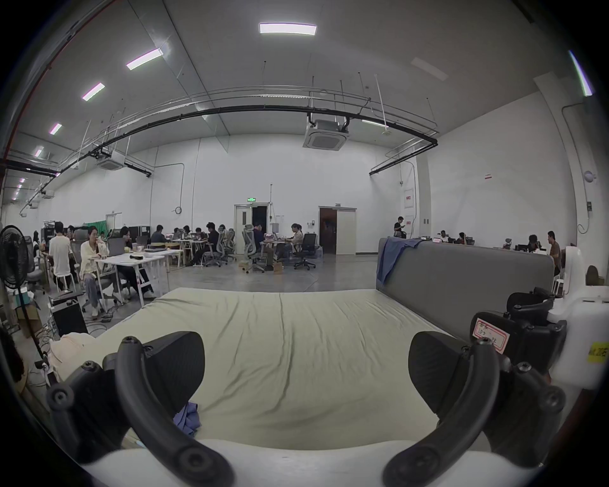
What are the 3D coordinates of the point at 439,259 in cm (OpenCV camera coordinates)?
(80.8, 9.5, 89.2)

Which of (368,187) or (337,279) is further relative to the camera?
(368,187)

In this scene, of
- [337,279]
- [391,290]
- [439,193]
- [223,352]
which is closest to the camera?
[223,352]

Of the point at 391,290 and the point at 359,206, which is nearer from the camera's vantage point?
the point at 391,290

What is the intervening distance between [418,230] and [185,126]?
10.729 meters

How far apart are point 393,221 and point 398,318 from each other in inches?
315.19

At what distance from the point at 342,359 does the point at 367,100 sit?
5.050m

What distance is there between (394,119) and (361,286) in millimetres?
5609

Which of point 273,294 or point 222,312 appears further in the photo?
point 273,294

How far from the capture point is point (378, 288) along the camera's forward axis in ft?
5.375

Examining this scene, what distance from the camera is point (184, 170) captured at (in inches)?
260.03

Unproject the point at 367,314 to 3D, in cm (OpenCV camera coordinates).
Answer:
(43.8, 48.7, 114.9)

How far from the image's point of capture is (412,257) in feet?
3.764

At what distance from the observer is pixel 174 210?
666.9cm

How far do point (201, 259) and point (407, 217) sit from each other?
8455 millimetres

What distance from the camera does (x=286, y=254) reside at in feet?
17.744

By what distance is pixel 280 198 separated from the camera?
732.1cm

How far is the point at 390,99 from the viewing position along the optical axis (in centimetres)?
398.9

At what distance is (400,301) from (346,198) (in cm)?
693.5

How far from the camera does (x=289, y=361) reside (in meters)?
0.686

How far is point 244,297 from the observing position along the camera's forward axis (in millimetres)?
1424

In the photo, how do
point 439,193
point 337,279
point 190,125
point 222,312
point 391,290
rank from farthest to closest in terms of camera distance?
1. point 439,193
2. point 190,125
3. point 337,279
4. point 391,290
5. point 222,312

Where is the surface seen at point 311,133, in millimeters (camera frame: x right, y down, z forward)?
(153, -2594, 3712)
